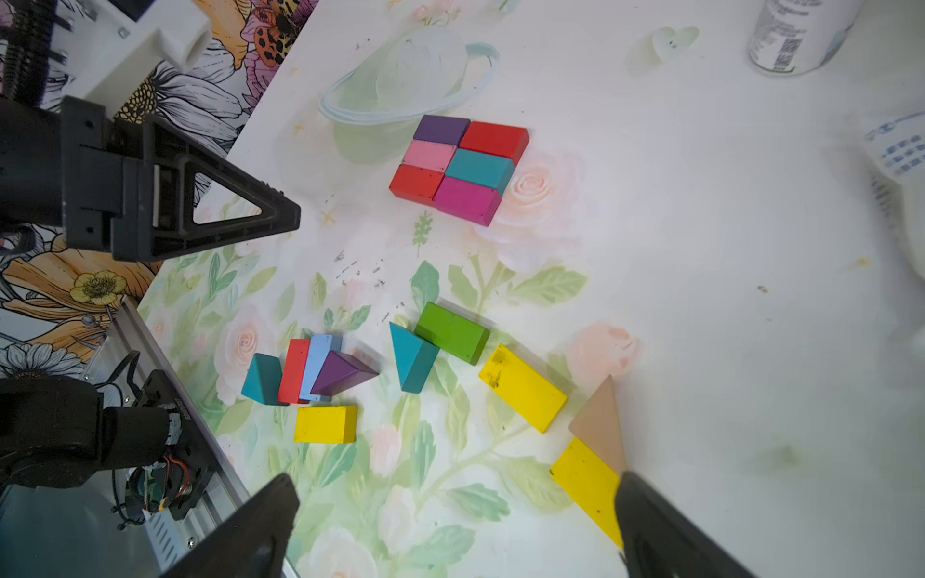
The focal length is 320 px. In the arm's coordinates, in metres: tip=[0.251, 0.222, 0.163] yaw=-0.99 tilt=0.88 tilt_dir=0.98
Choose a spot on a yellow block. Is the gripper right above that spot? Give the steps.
Yellow block: at (583, 482)
Where the gripper would land: (547, 448)
Offset right in the picture ~ 0.023 m
Offset up in the picture ~ -0.016 m
Picture right, in the arm's axes = (cos(yaw), sin(yaw)) = (cos(-0.99), sin(-0.99)) = (0.549, -0.836)
Picture up, in the arm's axes = (-sin(yaw), cos(yaw)) = (0.836, 0.549)
Move = offset right * picture right + offset up * picture up = 0.023 * (0.549, -0.836) + (-0.016) * (0.836, 0.549) = (-0.001, -0.028) m
Target = tip + move = (0.251, 0.222) + (-0.001, -0.028) = (0.250, 0.194) m
Distance to move = sqrt((-0.001)**2 + (-0.028)**2) = 0.028 m
Lined up (within 0.02 m)? 0.028 >= 0.02, so no
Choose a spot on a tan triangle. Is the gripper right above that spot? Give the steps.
Tan triangle: at (601, 430)
Where the gripper would land: (547, 448)
Offset right in the picture ~ 0.038 m
Offset up in the picture ~ 0.012 m
Picture right, in the arm's axes = (cos(yaw), sin(yaw)) = (cos(-0.99), sin(-0.99)) = (0.549, -0.836)
Picture up, in the arm's axes = (-sin(yaw), cos(yaw)) = (0.836, 0.549)
Move = offset right * picture right + offset up * picture up = 0.038 * (0.549, -0.836) + 0.012 * (0.836, 0.549) = (0.031, -0.025) m
Target = tip + move = (0.251, 0.222) + (0.031, -0.025) = (0.282, 0.197) m
Distance to move = sqrt(0.031**2 + (-0.025)**2) = 0.040 m
Lined up (within 0.02 m)? 0.040 >= 0.02, so no
